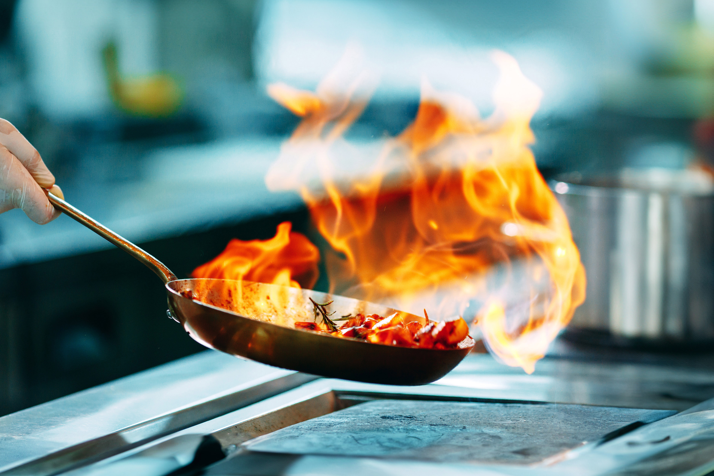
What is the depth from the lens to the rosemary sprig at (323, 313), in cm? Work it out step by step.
Edges: (309, 298), (336, 330)
Physical size parallel to the image plane: about 4.0 cm
Size in pixels = sqrt((336 - 309)^2 + (330 - 298)^2) = 42 px
Focal length: about 1930 px
Depth = focal length * physical size / size in pixels = 1930 * 4.0 / 42 = 183.8 cm
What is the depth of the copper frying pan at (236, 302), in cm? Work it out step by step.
Edges: (50, 201), (475, 343)
Physical size parallel to the image plane: about 39.6 cm
Size in pixels = sqrt((475 - 50)^2 + (343 - 201)^2) = 448 px
Depth = focal length * physical size / size in pixels = 1930 * 39.6 / 448 = 170.6 cm
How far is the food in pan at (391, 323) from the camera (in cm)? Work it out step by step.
Edges: (295, 322), (458, 343)
Physical size parallel to the image plane: about 14.8 cm
Size in pixels = sqrt((458 - 295)^2 + (343 - 322)^2) = 164 px
Depth = focal length * physical size / size in pixels = 1930 * 14.8 / 164 = 174.2 cm
